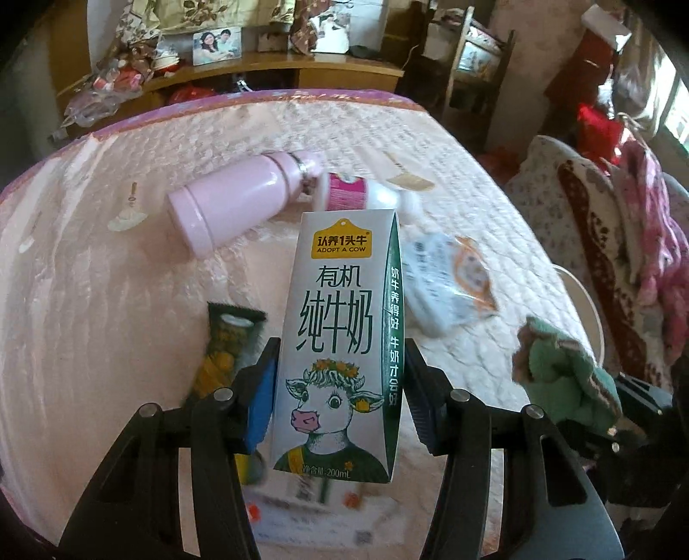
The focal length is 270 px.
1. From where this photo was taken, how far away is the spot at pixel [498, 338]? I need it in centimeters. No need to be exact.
Roughly 23 centimeters.
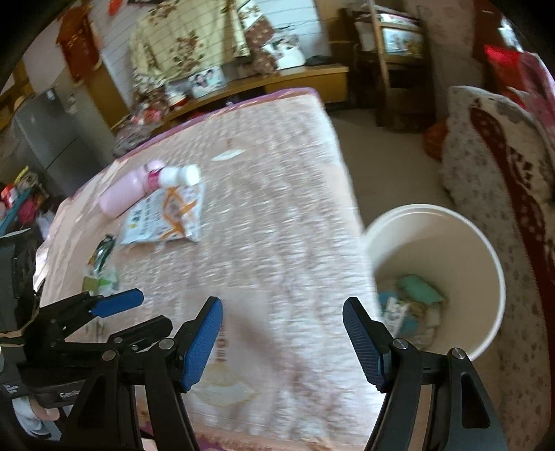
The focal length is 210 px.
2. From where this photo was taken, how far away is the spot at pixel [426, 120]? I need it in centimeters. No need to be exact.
Roughly 93 centimeters.
